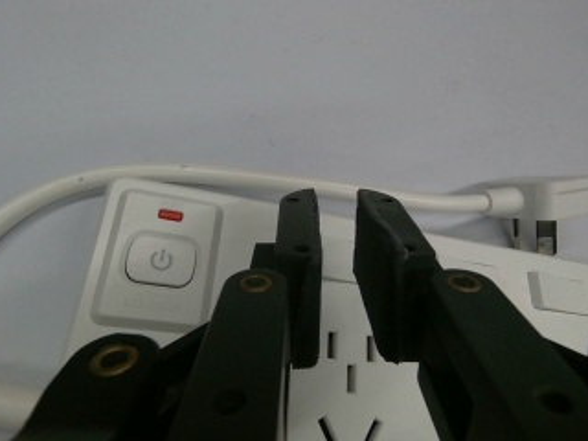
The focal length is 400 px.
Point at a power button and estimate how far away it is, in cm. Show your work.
Location: (160, 256)
Edge pixels: (128, 256), (194, 264)
Apparent span = √((194 - 128)² + (264 - 256)²) = 66 px
Real span ≈ 1.7 cm
Distance from the camera = focal length × real span / apparent span = 400 × 1.7 / 66 = 10.3 cm
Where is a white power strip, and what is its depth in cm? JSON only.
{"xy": [180, 234], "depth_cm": 11.4}
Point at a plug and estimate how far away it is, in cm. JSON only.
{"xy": [559, 197], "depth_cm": 15.8}
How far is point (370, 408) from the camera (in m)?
0.116
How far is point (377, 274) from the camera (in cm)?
8.8
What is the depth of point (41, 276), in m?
0.123
